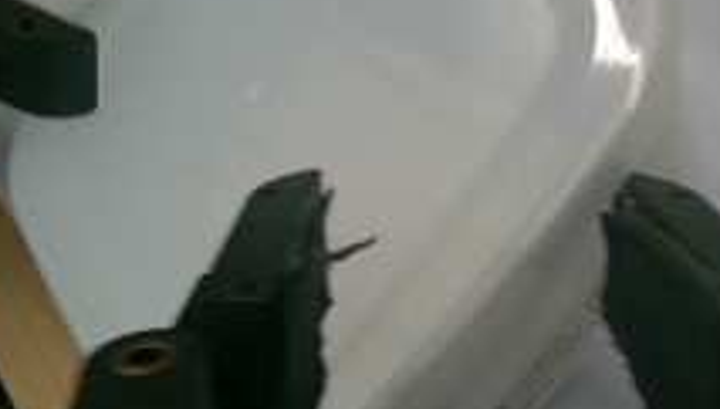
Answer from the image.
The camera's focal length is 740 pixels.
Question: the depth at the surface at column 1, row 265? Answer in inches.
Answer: ~10.9 inches

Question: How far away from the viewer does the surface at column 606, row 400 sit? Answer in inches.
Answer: ~5.8 inches

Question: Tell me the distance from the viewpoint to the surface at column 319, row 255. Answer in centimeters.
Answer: ~8.3 centimeters

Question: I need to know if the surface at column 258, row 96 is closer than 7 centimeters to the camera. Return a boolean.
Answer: False

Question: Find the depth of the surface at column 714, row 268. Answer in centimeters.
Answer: ~7.1 centimeters

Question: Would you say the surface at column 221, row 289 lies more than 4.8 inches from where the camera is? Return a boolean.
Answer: False

